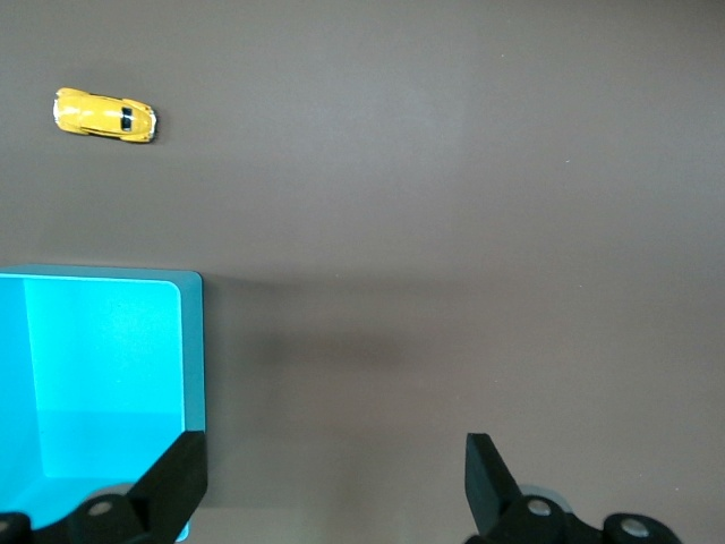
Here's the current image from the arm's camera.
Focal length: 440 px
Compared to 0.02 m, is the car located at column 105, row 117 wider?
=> yes
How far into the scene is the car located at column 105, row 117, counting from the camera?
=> It's 0.491 m away.
